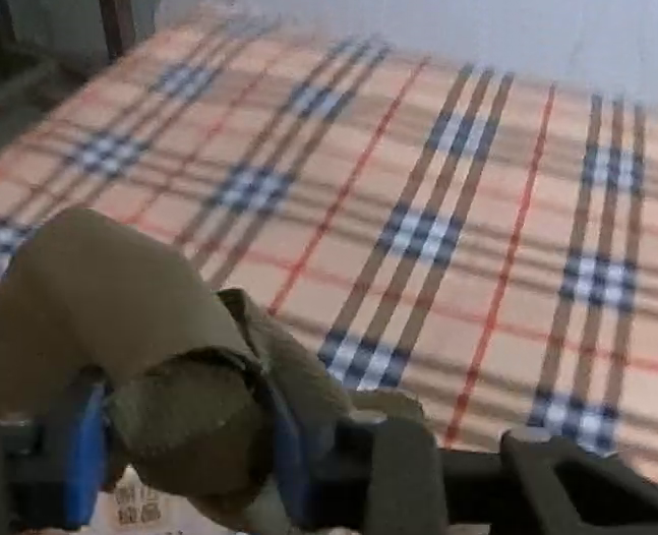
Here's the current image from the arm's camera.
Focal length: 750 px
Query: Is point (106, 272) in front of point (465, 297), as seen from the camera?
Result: yes
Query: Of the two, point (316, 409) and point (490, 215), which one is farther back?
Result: point (490, 215)
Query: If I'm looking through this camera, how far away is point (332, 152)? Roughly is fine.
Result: ~0.46 meters
